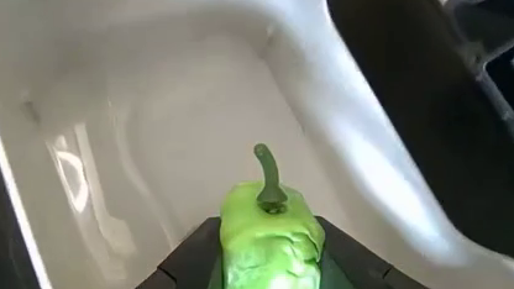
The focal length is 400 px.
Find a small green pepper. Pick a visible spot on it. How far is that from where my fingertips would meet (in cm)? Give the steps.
Where the fingertips would meet: at (266, 239), depth ≈ 11.0 cm
Small green pepper: at (271, 229), depth ≈ 8.6 cm
Ahead = object depth - fingertip depth = 8.6 - 11.0 = -2.4 cm
Right of the fingertips ≈ -0.1 cm
Down from the fingertips ≈ -0.6 cm
Straight-line distance = sqrt(ahead^2 + right^2 + down^2) = sqrt((-2.4)^2 + (-0.1)^2 + (-0.6)^2) = 2.5 cm
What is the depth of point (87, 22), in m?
0.170
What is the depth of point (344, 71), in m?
0.170
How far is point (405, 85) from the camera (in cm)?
25.0
